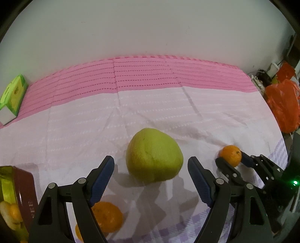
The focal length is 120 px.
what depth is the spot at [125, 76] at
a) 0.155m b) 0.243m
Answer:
b
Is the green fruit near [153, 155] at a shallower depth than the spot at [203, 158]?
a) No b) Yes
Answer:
b
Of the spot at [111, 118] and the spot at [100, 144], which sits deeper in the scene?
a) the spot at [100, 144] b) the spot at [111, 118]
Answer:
b
